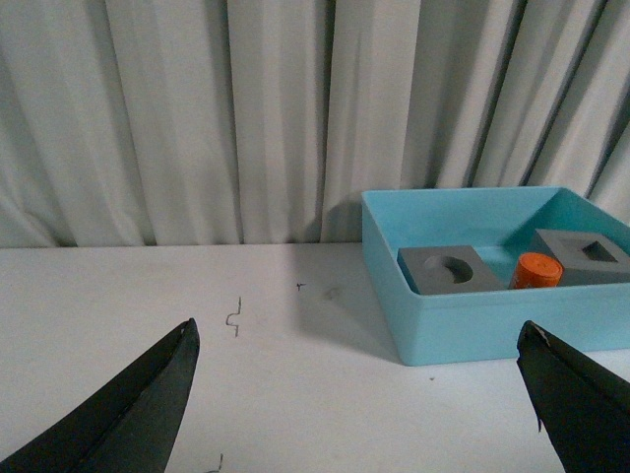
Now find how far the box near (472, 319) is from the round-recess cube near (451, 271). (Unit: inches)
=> Around 3.3 inches
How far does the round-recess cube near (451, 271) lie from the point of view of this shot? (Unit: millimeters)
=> Around 447 millimeters
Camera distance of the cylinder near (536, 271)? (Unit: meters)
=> Around 0.422 meters
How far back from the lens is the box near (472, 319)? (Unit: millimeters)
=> Around 375 millimeters
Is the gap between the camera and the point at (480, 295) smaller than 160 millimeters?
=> Nope
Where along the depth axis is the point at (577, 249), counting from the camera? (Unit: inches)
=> Around 18.8 inches
